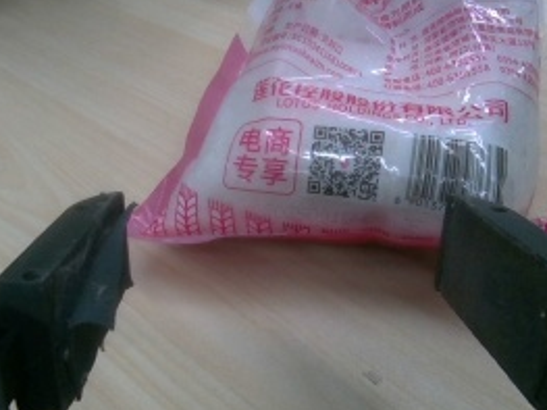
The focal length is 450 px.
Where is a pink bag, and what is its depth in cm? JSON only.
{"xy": [383, 94], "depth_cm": 15.2}
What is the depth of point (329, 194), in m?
0.139
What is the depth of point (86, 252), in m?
0.075
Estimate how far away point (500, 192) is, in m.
0.129
